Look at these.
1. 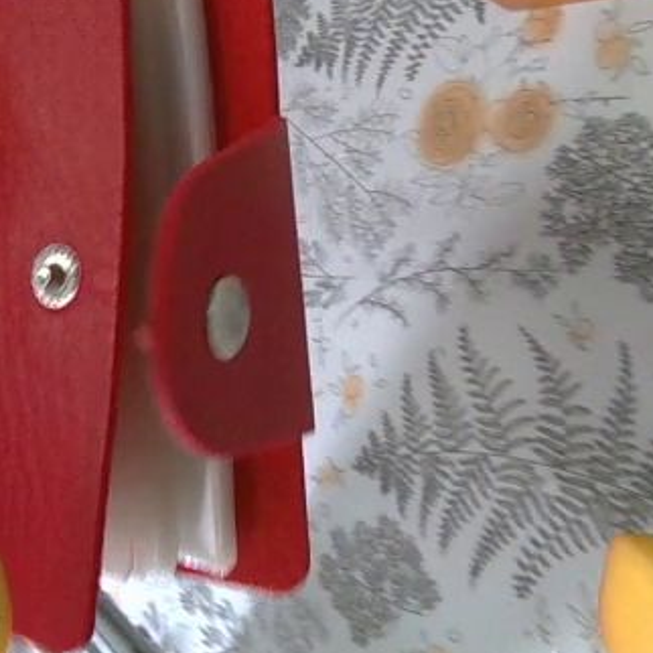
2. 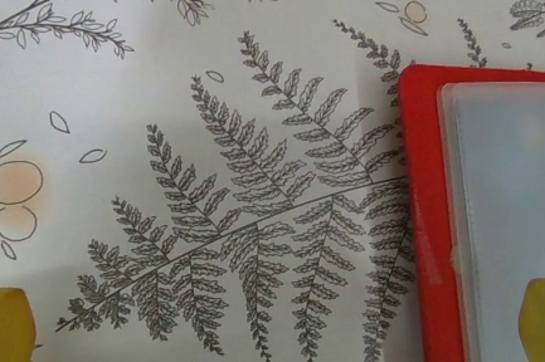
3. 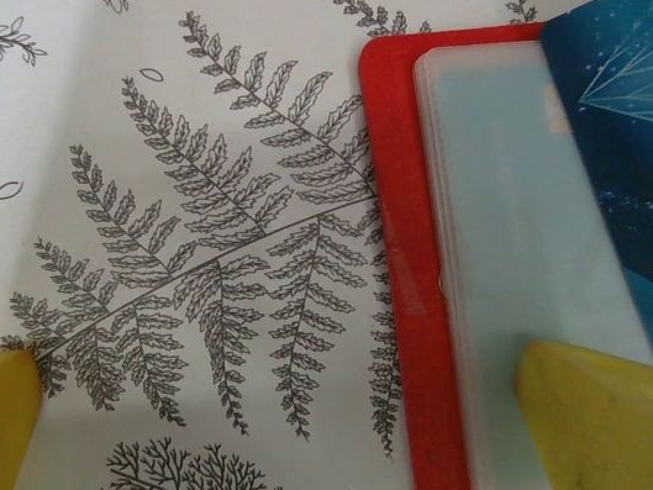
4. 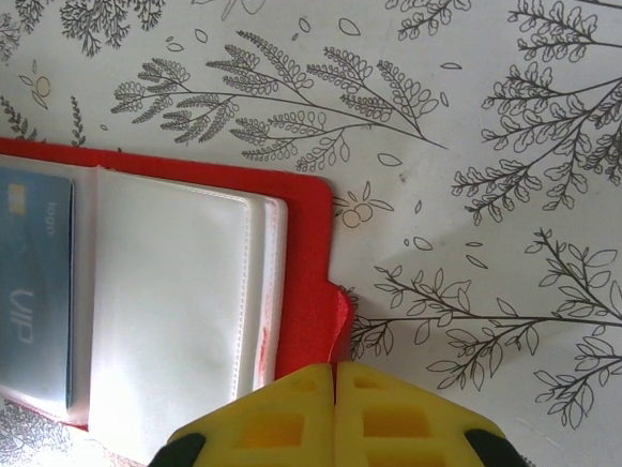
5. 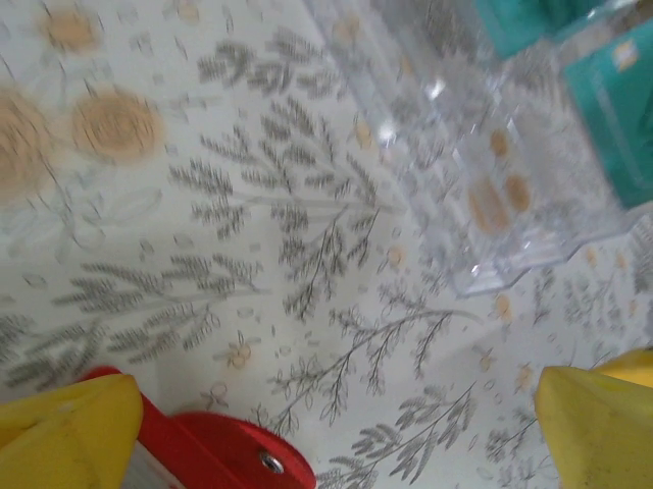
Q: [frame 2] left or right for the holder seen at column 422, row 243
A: right
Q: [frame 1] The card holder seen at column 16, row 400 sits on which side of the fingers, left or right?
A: left
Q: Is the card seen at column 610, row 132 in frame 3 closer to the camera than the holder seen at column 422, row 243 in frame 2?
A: yep
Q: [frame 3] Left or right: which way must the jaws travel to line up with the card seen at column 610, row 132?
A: right
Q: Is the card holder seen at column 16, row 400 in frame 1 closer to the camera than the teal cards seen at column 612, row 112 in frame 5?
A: yep
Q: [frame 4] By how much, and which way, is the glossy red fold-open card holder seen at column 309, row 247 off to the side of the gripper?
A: 0.006 m to the left
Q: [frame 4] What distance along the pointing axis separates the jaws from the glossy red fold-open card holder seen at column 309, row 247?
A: approx. 0.036 m
